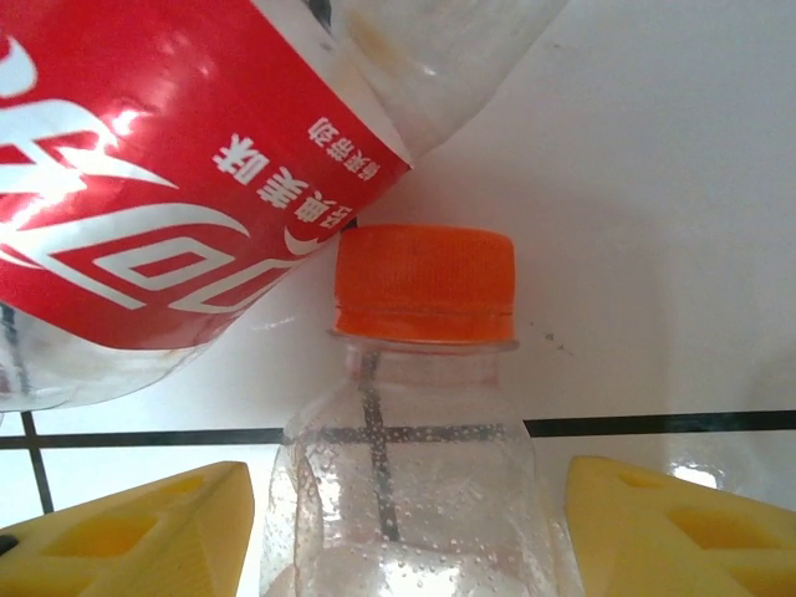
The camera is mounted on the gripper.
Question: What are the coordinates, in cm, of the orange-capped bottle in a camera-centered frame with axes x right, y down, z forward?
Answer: (0.1, 3.1, 7.9)

